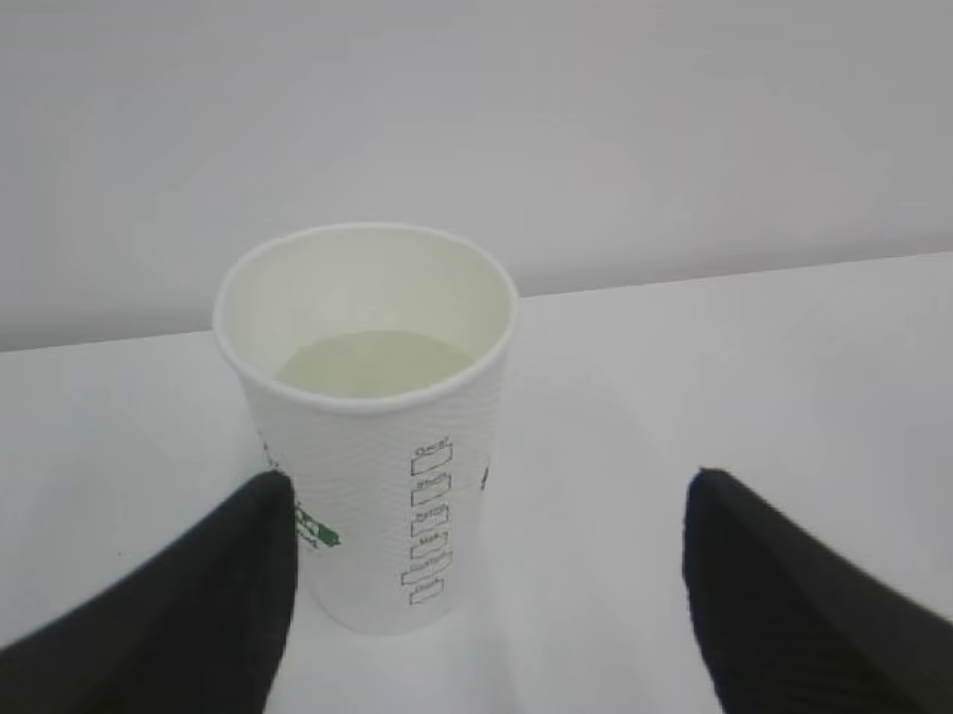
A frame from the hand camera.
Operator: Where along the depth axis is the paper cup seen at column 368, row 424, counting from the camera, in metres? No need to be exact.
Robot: 0.17 m
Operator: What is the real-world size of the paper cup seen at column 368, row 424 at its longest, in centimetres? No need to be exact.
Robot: 12 cm
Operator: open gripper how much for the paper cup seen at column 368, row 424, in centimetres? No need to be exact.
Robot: 7 cm
